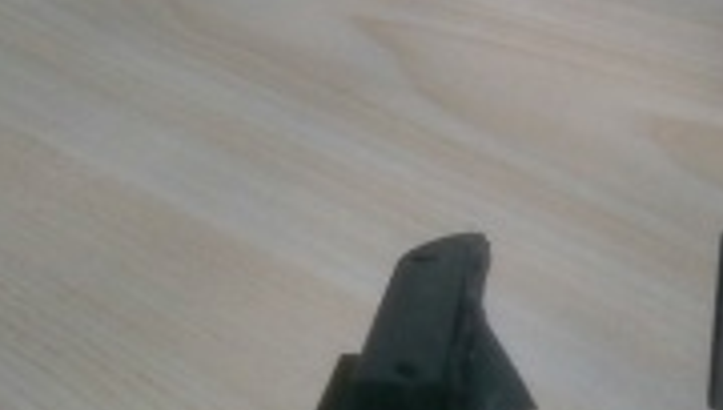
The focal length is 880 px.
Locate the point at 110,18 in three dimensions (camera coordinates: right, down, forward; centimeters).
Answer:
(-6.9, -5.2, 26.5)

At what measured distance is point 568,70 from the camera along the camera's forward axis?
197 mm

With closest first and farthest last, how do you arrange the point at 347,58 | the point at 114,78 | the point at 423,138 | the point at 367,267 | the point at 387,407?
1. the point at 387,407
2. the point at 367,267
3. the point at 423,138
4. the point at 347,58
5. the point at 114,78

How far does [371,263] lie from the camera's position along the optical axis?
0.17m

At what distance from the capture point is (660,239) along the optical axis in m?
0.16

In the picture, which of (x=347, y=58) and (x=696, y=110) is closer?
(x=696, y=110)

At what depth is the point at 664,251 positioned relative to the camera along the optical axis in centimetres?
15.6

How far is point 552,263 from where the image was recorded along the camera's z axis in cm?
16.2

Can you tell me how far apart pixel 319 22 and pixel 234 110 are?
0.04m

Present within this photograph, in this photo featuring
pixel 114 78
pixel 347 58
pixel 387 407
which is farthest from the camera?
pixel 114 78

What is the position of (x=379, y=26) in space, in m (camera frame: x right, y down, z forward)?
(0.005, -0.046, 0.228)

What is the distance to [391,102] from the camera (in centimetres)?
20.7

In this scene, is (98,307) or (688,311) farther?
(98,307)

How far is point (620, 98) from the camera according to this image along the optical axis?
7.34 inches

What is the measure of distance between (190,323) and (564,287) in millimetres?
73

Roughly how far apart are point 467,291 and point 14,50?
21.2cm

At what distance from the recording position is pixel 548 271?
16.1 centimetres

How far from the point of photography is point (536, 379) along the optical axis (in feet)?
0.48

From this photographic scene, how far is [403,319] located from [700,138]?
0.372 feet

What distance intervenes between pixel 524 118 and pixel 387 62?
0.04m

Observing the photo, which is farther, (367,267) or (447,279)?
(367,267)

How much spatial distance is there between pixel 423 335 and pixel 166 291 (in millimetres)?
115

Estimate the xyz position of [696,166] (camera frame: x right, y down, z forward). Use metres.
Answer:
(0.067, -0.008, 0.167)
